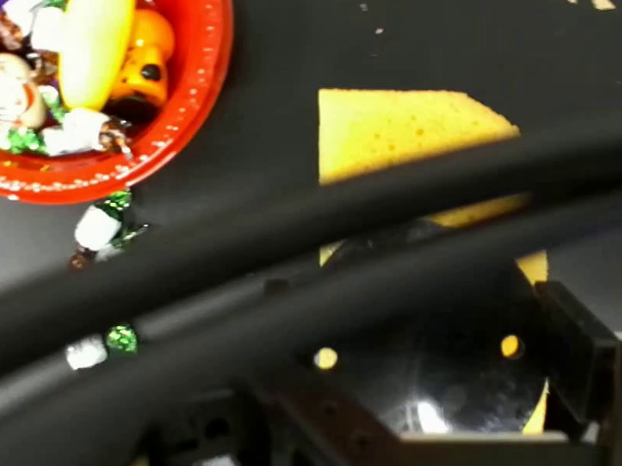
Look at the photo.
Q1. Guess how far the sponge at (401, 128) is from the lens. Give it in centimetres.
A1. Approximately 16.8 centimetres.

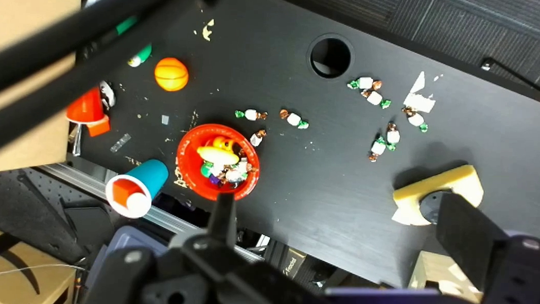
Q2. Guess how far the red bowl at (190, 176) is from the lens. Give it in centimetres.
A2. Approximately 79.1 centimetres.

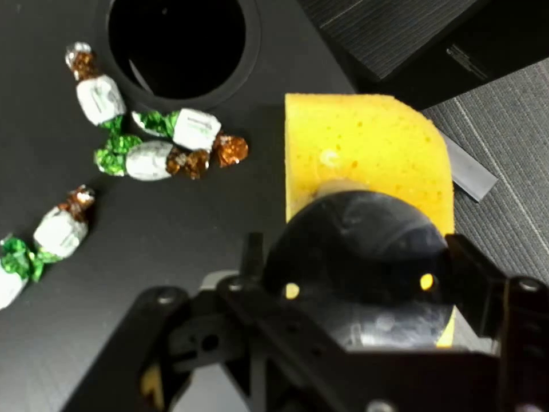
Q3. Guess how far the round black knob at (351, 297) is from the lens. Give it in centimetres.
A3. Approximately 14.7 centimetres.

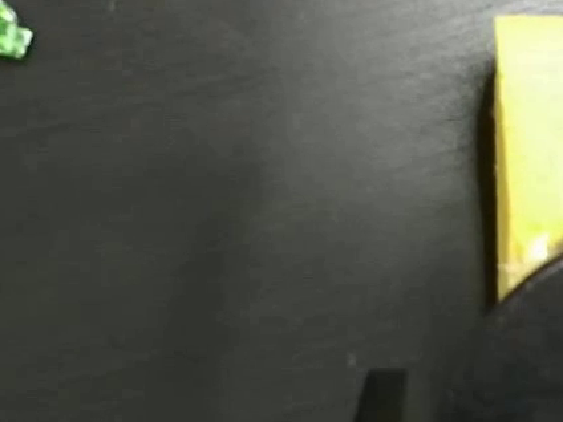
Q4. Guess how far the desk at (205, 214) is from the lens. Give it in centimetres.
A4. Approximately 24.3 centimetres.

